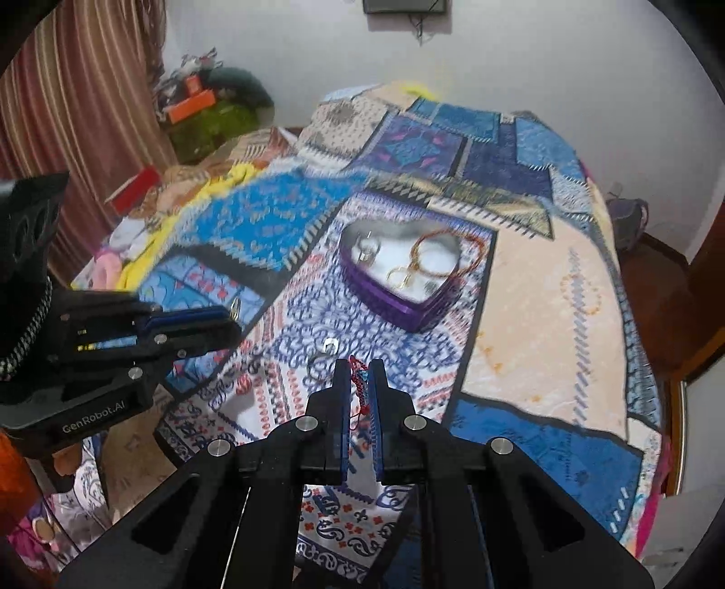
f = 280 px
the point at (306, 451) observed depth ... 6.9 cm
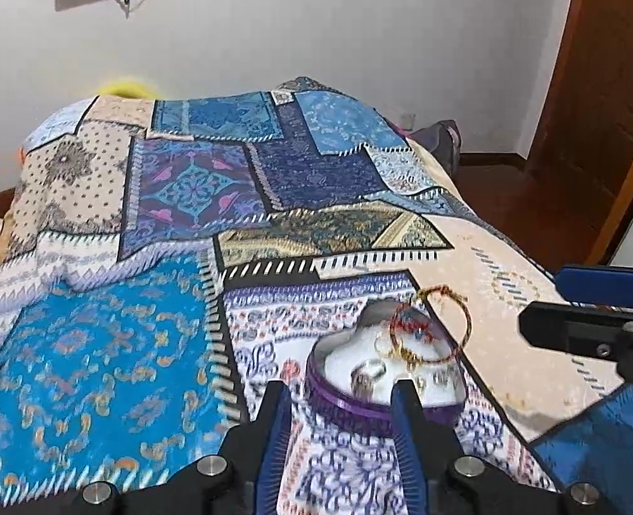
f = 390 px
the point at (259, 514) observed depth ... 6.7 cm
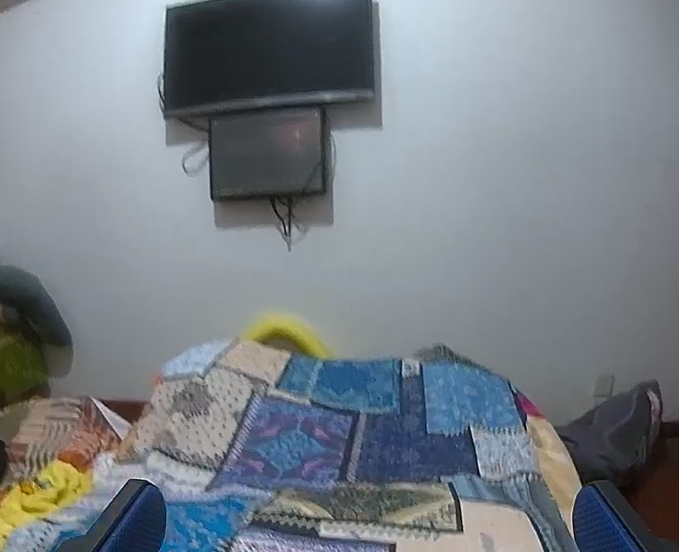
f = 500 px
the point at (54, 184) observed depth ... 174.1 cm
